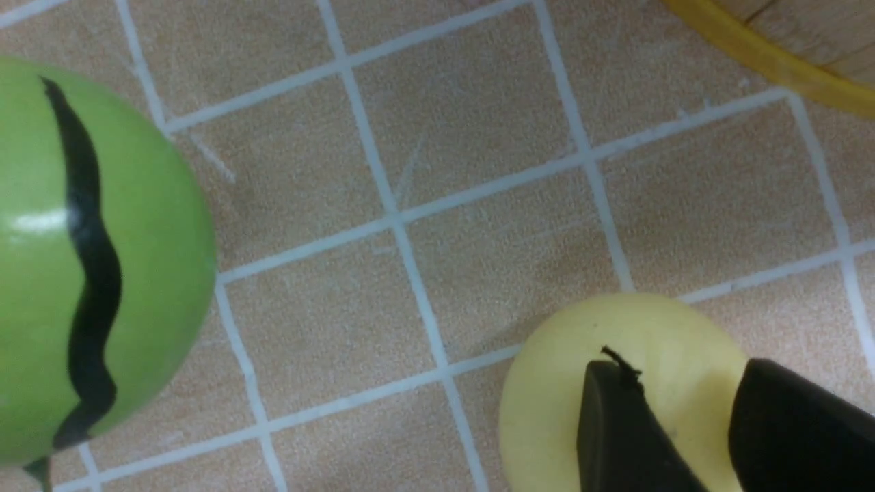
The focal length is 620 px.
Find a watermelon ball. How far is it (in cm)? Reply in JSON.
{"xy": [107, 243], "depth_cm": 9.9}
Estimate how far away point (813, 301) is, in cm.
14.2
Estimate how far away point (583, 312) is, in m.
0.129
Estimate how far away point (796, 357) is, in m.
0.143
